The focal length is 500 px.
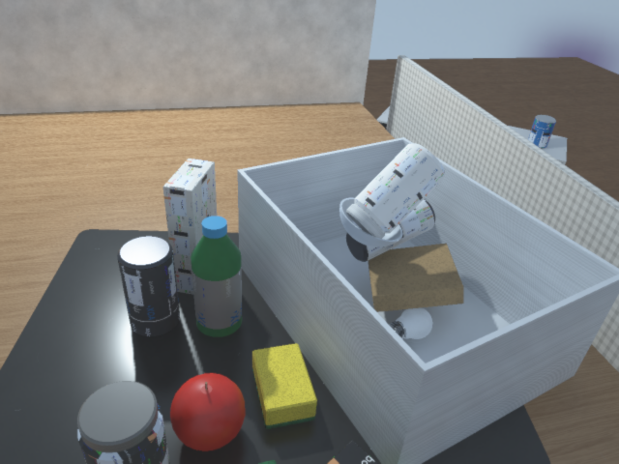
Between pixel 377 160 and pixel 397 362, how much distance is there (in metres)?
0.438

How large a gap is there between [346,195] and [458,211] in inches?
7.19

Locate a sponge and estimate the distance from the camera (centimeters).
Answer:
[283,386], 57.2 centimeters

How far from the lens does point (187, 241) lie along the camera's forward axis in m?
0.684

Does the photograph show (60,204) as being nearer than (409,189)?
No

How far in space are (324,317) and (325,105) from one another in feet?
3.147

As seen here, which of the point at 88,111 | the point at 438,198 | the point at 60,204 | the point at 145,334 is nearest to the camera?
the point at 145,334

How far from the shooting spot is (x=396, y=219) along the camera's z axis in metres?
0.647

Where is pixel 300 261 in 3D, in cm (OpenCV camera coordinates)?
(-1.1, 3.5, 59.7)

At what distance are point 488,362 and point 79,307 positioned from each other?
539 mm

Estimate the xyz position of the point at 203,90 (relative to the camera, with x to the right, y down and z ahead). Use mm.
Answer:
(-279, -374, 1325)

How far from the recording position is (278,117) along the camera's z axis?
1326 millimetres

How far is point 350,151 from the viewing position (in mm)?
788

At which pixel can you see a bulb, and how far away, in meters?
[413,324], 0.663 meters

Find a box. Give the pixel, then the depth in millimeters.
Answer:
(189, 214), 658 millimeters

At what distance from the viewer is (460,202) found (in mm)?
753

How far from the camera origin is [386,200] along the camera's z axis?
636 mm

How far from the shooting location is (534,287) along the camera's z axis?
2.207 ft

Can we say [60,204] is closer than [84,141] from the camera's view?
Yes

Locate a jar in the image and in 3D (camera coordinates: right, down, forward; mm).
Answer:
(122, 426), at (-164, 171, 440)

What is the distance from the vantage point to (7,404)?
1.865ft
